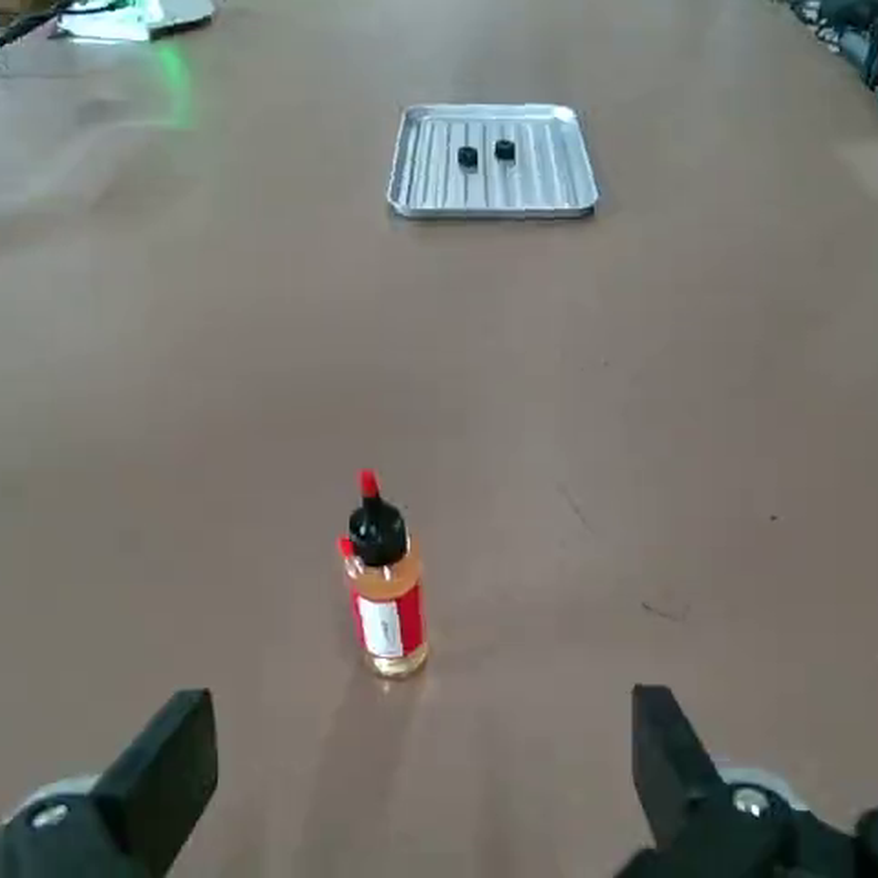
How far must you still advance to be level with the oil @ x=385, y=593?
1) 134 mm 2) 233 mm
1) 134 mm
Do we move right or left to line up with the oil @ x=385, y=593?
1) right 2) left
2) left
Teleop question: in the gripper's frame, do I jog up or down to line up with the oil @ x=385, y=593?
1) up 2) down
2) down
